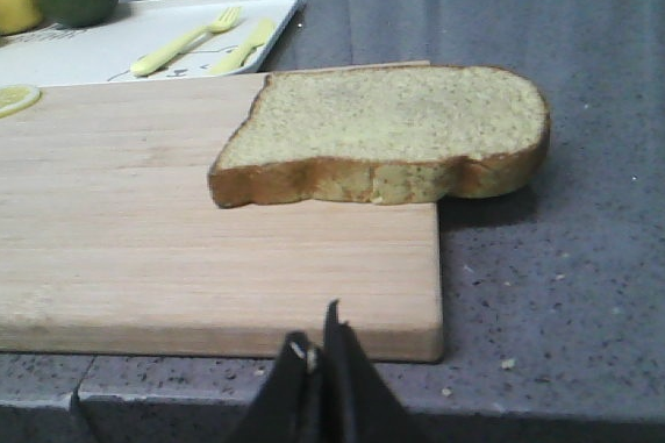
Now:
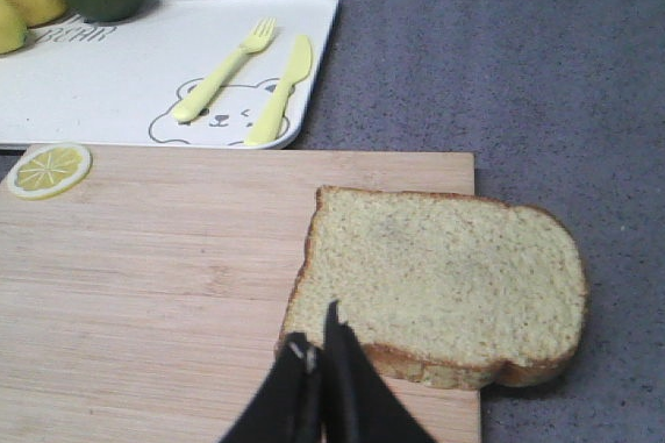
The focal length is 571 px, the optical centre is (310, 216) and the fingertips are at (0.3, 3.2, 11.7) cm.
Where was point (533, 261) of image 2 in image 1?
[489, 97]
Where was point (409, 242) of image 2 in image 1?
[360, 96]
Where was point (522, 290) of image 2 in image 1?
[478, 113]
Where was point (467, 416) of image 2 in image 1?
[422, 220]
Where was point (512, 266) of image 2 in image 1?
[466, 101]
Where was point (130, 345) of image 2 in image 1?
[51, 205]
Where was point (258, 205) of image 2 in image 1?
[207, 108]
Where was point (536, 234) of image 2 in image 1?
[492, 81]
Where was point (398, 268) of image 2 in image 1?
[346, 111]
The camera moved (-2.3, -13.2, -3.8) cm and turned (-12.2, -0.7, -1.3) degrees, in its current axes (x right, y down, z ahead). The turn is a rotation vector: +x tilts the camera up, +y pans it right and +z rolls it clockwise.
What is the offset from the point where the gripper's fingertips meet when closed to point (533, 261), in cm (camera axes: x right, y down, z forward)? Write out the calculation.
Match in image 1: (489, 97)
Lens distortion: small
Corrected for the turn = (489, 97) rotated by (12.2, 0.7, 1.3) degrees = (514, -34)
Shift in y = -34 − 261 = -295 px
Pixels from centre = -34 − 216 = -250 px
Depth = (focal length × move down − pixels from centre × move ahead) / shift = (571 × (-13.2) − (-250) × (-3.8)) / (-295) = (-7537.2 − 950) / (-295) = -8487.2 / (-295) = 28.8 cm
Right of the camera = (x − centre x) × depth / focal length = (533 − 310) × 28.8 / 571 = 11.2 cm
Down from the camera = (y − centre y) × depth / focal length = (261 − 216) × 28.8 / 571 = 2.3 cm
From the fingertips = (right, down, depth) − fingertips = (11.2, 2.3, 28.8) − (0.3, 3.2, 11.7) = (10.9, -0.9, 17.1) cm
Between the fingers? no
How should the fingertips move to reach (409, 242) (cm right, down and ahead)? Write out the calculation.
Match in image 1: (360, 96)
Lens distortion: small
Corrected for the turn = (360, 96) rotated by (12.2, 0.7, 1.3) degrees = (375, -38)
Shift in y = -38 − 242 = -280 px
Pixels from centre = -38 − 216 = -254 px
Depth = (focal length × move down − pixels from centre × move ahead) / shift = (571 × (-13.2) − (-254) × (-3.8)) / (-280) = (-7537.2 − 965.2) / (-280) = -8502.4 / (-280) = 30.4 cm
Right of the camera = (x − centre x) × depth / focal length = (409 − 310) × 30.4 / 571 = 5.3 cm
Down from the camera = (y − centre y) × depth / focal length = (242 − 216) × 30.4 / 571 = 1.4 cm
From the fingertips = (right, down, depth) − fingertips = (5.3, 1.4, 30.4) − (0.3, 3.2, 11.7) = (5.0, -1.8, 18.7) cm
Between the fingers? no
